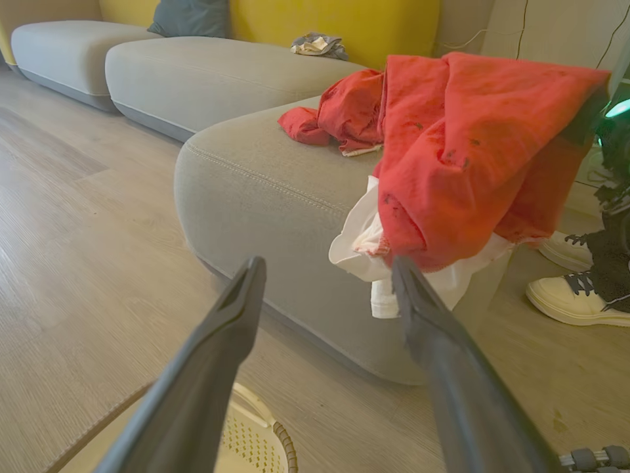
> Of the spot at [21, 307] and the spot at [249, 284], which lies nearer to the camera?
The spot at [249, 284] is closer.
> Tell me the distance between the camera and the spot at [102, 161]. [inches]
Looks like 47.6 inches.
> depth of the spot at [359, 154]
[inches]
18.2 inches, roughly.
